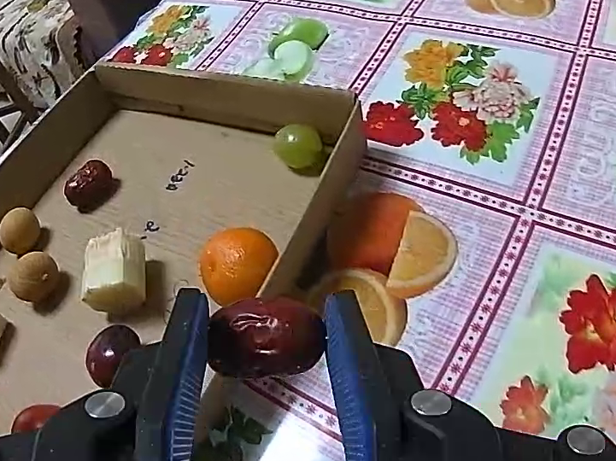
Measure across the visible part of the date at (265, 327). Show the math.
Physical span ≈ 1.9 cm
Edges: (264, 298), (267, 376)
Span in the image = √((267 - 264)² + (376 - 298)²) = 78 px
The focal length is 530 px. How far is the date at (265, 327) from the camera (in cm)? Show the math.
Distance from the camera = focal length · physical span / span in the image = 530 · 1.9 / 78 = 12.9 cm
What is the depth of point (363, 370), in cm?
8.5
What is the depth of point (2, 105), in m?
2.080
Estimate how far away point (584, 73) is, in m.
0.253
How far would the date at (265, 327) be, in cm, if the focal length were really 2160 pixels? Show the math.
Distance from the camera = focal length · physical span / span in the image = 2160 · 1.9 / 78 = 52.6 cm
